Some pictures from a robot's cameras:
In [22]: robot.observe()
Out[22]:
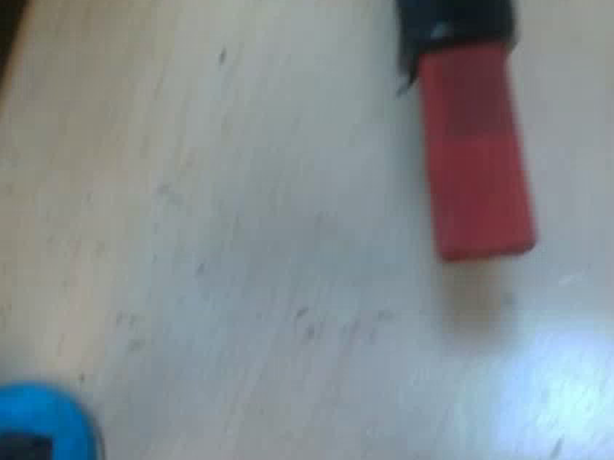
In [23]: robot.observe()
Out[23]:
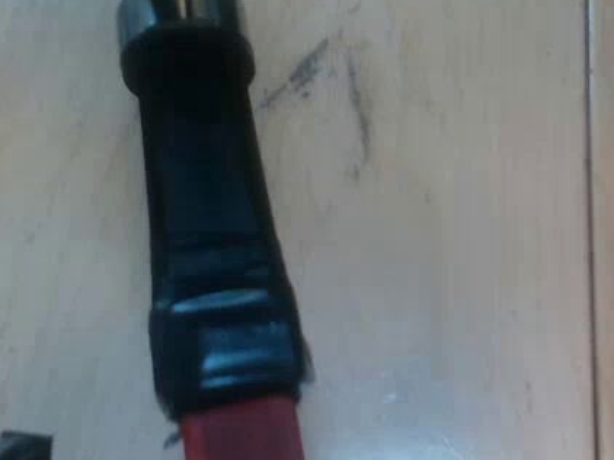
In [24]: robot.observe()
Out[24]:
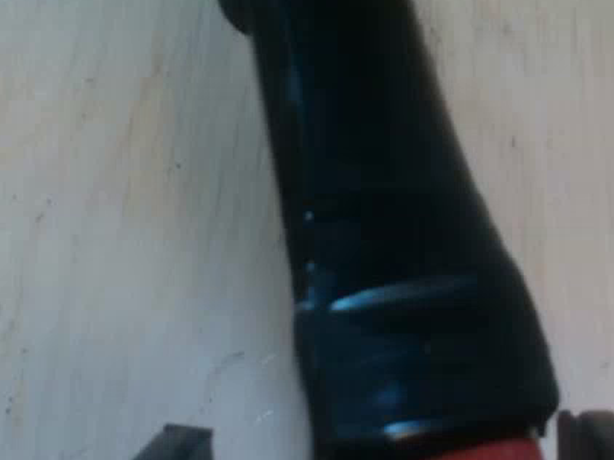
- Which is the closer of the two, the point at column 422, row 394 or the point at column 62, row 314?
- That would be the point at column 422, row 394.
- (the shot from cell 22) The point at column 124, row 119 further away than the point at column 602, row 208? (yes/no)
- Yes
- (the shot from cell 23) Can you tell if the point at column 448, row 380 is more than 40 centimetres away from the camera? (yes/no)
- No
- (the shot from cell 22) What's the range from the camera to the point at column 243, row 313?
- About 28.6 centimetres from the camera.
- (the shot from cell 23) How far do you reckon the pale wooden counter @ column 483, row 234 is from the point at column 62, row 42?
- ~15.2 centimetres
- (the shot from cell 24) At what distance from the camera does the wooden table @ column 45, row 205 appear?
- About 22.7 centimetres from the camera.
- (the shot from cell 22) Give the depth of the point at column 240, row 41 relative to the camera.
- I'd estimate 31.5 centimetres.
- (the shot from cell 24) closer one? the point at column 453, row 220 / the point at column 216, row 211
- The point at column 453, row 220 is closer.
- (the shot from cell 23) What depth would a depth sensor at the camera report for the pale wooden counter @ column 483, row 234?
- 26.5 centimetres or so.
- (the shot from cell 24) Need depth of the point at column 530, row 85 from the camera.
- Depth: 23.1 centimetres.
